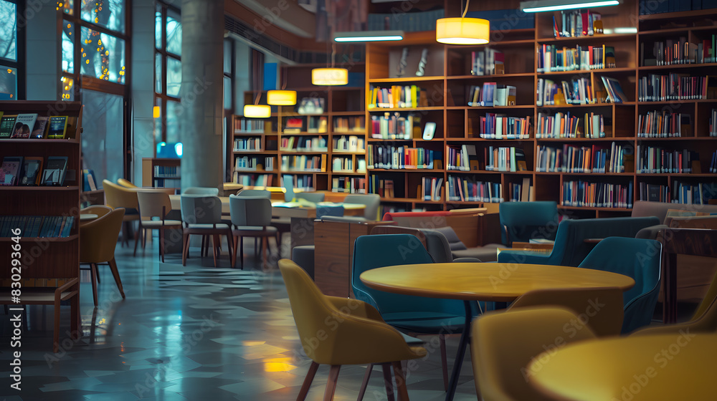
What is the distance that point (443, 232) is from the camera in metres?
6.28

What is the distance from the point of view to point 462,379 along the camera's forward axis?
12.6 feet

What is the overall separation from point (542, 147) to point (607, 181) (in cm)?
88

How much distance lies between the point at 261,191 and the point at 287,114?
3720mm

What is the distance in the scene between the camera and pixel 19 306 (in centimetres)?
580

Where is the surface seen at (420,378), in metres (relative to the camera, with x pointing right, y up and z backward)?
(0.34, -0.99, -3.86)

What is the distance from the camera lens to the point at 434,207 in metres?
9.41

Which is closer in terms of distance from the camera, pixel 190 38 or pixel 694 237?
pixel 694 237

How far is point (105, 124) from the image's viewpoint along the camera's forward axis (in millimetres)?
11891

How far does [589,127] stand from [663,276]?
3292mm

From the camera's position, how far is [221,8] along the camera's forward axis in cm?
1017

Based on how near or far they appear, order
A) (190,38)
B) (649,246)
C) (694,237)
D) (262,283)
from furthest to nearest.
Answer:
(190,38) > (262,283) > (694,237) > (649,246)

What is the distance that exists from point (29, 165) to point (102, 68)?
7.38 m

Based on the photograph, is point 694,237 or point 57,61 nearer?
point 694,237

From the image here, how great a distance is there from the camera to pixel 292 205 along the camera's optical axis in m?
8.26

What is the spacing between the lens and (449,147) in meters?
9.00

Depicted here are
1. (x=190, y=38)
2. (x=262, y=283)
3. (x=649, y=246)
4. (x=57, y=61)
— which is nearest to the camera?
(x=649, y=246)

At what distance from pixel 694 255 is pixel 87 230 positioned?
4601 mm

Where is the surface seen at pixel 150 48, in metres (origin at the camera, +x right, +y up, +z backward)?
(-3.75, 2.74, -12.49)

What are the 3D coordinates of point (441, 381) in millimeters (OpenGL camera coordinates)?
(455, -994, -3812)

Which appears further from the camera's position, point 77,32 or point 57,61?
point 77,32

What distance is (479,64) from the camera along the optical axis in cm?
867

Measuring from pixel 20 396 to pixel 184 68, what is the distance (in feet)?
23.1
